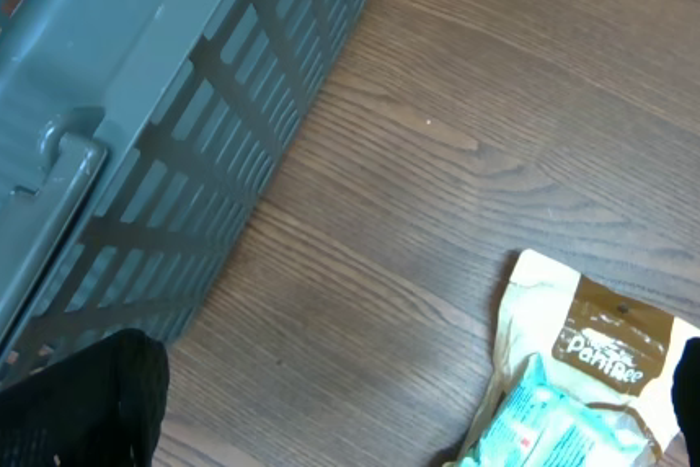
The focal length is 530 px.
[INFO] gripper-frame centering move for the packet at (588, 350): right by 12 centimeters, then down by 19 centimeters
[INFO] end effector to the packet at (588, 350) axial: 19 centimeters
